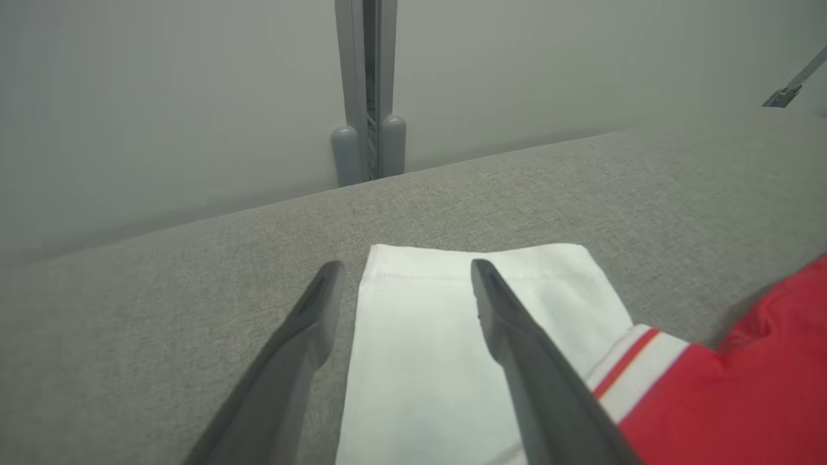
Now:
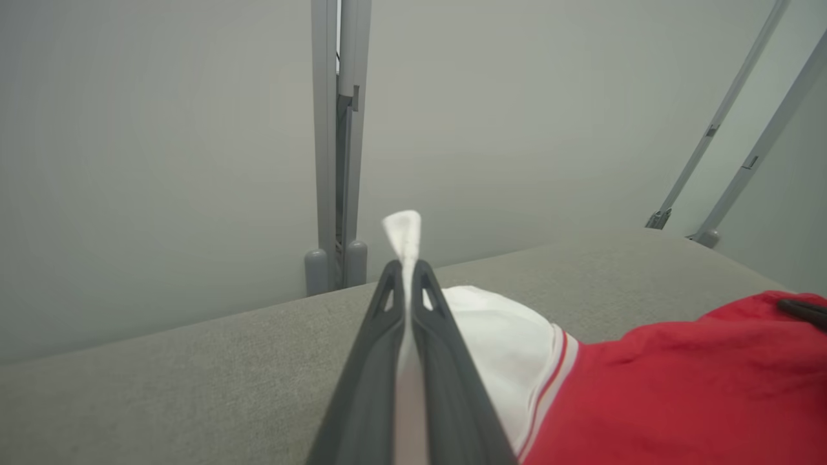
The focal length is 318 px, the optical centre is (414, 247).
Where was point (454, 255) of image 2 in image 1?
[511, 136]
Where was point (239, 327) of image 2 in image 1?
[235, 232]
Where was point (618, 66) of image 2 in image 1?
out of view
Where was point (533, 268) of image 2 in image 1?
[636, 158]
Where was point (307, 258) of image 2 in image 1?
[334, 137]
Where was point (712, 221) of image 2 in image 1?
out of view
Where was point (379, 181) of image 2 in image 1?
[423, 29]
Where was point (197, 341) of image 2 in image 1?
[181, 251]
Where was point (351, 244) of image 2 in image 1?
[387, 120]
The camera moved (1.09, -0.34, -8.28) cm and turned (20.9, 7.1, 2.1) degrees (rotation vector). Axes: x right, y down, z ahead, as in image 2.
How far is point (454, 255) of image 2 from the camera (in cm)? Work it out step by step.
Match in image 1: (511, 136)
Lens distortion: small
Corrected for the turn = (511, 136) rotated by (-20.9, -7.1, -2.1) degrees = (463, 255)
Shift in x = 463 - 454 = 9 px, too small to triangulate
Estimated depth ≈ 75.6 cm
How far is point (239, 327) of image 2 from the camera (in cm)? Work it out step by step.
Match in image 1: (235, 232)
Lens distortion: small
Corrected for the turn = (235, 232) rotated by (-20.9, -7.1, -2.1) degrees = (168, 364)
Shift in x = 168 - 239 = -71 px
Pixels from centre = 168 - 414 = -246 px
Depth = (focal length * move right - pixels from centre * move ahead) / shift = (318 * 1.09 - (-246) * (-8.28)) / (-71) = (346.62 - 2036.88) / (-71) = -1690.26 / (-71) = 23.8 cm
